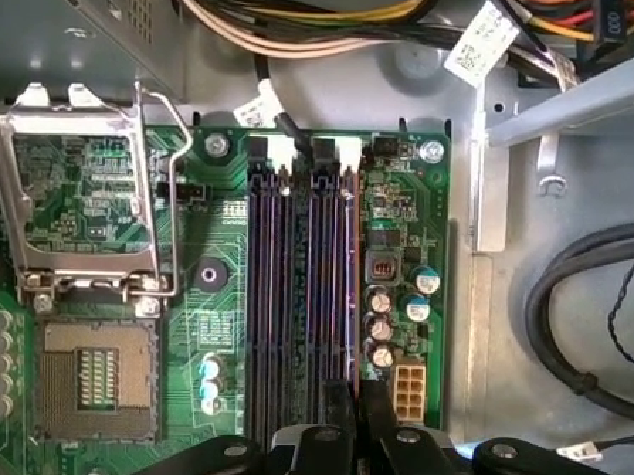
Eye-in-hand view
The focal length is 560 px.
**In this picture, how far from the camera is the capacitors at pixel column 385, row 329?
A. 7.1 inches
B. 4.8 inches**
A

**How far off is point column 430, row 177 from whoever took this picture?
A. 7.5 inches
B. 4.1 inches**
A

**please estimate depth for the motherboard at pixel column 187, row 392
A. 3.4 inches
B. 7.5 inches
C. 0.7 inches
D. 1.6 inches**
B

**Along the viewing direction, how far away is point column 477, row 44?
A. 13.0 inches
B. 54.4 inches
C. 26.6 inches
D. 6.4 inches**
D

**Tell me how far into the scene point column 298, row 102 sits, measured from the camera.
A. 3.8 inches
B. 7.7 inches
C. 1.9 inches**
B

